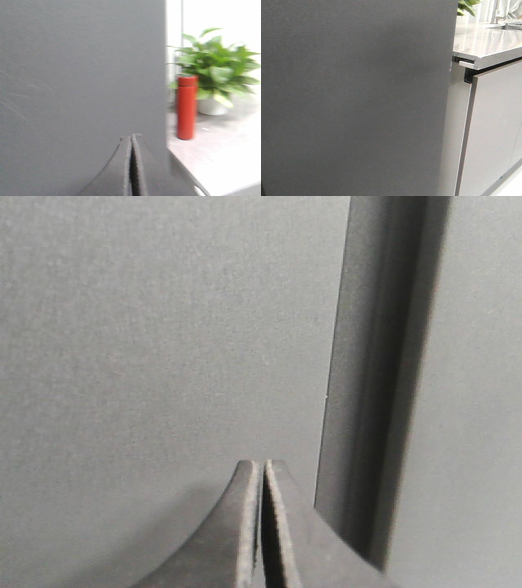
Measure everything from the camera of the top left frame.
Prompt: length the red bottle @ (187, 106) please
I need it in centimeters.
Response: 24.0cm.

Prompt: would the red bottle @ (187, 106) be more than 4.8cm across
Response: Yes.

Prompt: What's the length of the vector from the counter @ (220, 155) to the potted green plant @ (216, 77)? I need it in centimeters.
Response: 30.7cm.

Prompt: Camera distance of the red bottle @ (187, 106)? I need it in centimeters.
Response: 71.0cm.

